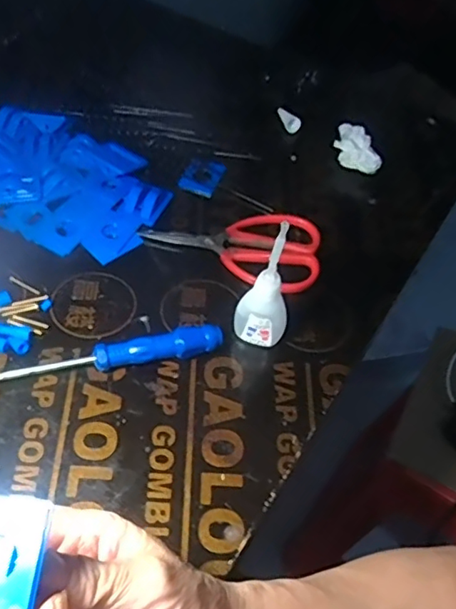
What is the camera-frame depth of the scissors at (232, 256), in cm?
47.1
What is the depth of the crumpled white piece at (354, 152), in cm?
52.8
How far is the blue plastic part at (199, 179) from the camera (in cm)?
51.2
